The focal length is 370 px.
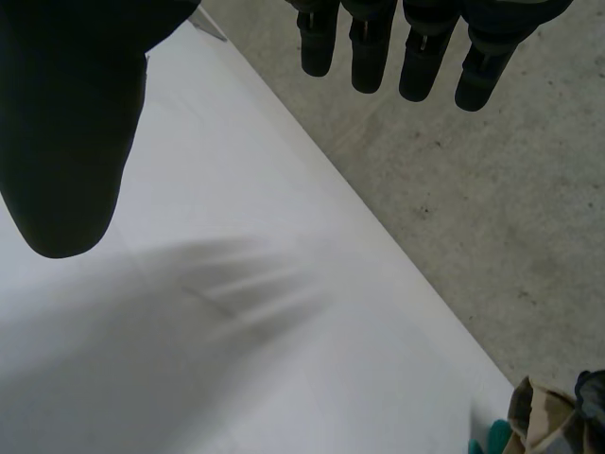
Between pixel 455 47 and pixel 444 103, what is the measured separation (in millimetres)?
94

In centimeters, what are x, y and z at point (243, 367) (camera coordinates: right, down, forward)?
(-3.2, 8.2, 21.2)

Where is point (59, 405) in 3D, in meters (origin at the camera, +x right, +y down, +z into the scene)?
(-0.089, 0.067, 0.136)

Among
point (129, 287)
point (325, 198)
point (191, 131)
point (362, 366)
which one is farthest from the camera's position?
point (325, 198)

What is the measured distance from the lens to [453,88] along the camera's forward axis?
2.071ft

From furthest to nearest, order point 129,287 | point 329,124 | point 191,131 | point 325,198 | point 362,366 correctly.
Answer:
point 329,124 > point 325,198 > point 191,131 > point 362,366 > point 129,287

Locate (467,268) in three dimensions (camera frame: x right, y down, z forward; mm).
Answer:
(285, 75, 628)

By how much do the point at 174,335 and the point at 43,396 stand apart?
6.5 cm

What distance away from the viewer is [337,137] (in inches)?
28.91

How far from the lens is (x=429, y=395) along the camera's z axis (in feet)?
1.151

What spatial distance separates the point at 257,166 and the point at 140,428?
0.314 meters

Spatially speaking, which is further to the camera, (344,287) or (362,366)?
(344,287)

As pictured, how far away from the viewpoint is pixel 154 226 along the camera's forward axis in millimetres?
237

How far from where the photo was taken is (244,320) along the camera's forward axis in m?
0.239

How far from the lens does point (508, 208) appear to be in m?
0.597

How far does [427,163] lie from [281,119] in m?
0.272

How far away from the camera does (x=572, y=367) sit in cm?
56.2

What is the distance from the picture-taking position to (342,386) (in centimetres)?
26.5

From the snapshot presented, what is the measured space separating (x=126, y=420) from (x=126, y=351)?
3.0 cm

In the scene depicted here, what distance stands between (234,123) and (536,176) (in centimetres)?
46.7

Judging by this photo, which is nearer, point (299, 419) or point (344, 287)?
point (299, 419)

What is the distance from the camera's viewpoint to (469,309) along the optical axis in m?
0.628

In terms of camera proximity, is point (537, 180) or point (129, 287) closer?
point (129, 287)
